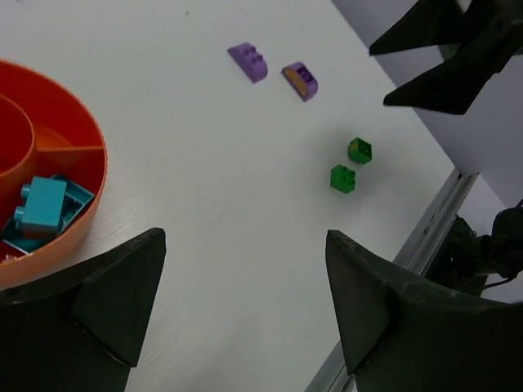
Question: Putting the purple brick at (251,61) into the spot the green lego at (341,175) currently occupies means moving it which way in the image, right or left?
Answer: right

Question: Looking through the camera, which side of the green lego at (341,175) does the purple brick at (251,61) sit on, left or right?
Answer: left

